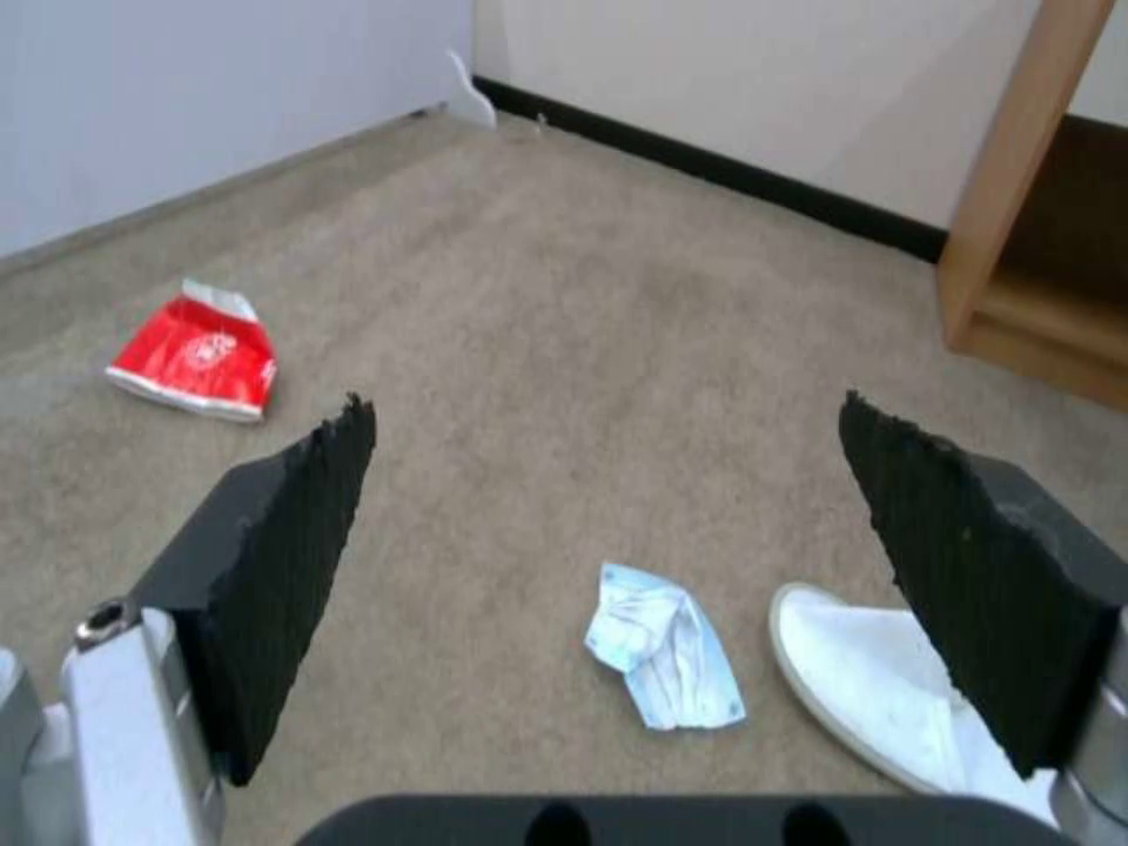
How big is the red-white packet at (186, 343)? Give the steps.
True size ≈ 15.1 cm
Opposite edges: (139, 330), (275, 369)
Size in pixels = sqrt((275 - 139)^2 + (369 - 330)^2) = 141 px
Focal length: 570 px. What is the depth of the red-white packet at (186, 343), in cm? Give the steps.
Depth = focal length * true size / size in pixels = 570 * 15.1 / 141 = 61.0 cm
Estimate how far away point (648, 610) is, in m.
0.48
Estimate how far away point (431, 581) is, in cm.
50.4
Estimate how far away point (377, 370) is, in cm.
69.4
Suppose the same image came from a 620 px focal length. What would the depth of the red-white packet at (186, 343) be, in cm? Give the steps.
Depth = focal length * true size / size in pixels = 620 * 15.1 / 141 = 66.4 cm
